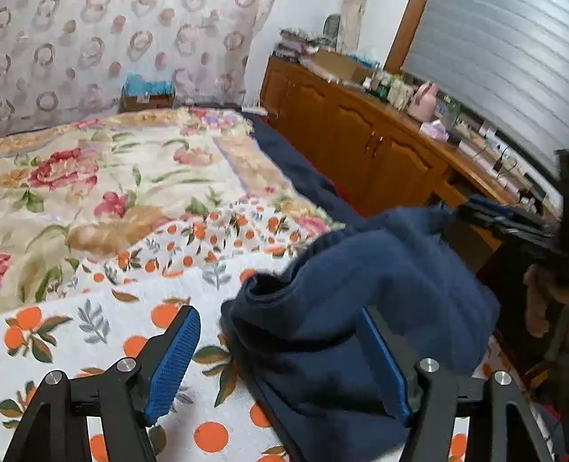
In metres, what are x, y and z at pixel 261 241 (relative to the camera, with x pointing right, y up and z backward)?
(-0.049, -0.021, -0.577)

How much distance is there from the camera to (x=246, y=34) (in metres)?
1.44

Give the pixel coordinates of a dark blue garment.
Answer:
[356, 308]

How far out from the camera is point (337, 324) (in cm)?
13.3

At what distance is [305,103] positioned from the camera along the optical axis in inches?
59.92

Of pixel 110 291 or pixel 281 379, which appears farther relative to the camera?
pixel 110 291

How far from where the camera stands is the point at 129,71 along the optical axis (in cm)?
122.0

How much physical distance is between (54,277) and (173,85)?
1.49 m

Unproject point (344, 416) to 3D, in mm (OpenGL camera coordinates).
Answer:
(34, -101, -123)

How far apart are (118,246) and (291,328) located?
46.3 centimetres

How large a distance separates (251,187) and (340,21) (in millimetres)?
1580

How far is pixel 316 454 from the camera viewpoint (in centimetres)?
10.9

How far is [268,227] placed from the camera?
0.62m

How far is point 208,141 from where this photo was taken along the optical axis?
905 millimetres

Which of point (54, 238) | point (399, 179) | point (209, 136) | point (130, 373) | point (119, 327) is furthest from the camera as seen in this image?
point (399, 179)

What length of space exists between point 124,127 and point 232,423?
1.05m

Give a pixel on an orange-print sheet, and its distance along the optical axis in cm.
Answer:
[63, 344], 12.4 cm

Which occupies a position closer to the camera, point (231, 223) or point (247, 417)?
point (247, 417)

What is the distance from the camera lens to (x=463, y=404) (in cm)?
5.5
